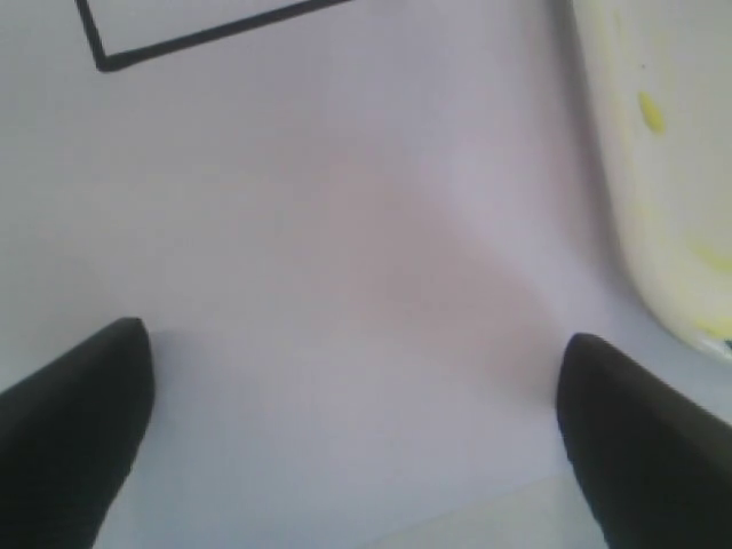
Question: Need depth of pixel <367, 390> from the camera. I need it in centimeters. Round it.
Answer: 13

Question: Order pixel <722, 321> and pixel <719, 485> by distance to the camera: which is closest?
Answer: pixel <719, 485>

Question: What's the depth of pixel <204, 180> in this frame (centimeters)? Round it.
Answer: 13

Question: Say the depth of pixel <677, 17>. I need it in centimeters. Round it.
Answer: 13

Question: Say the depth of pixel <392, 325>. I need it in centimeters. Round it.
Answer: 13

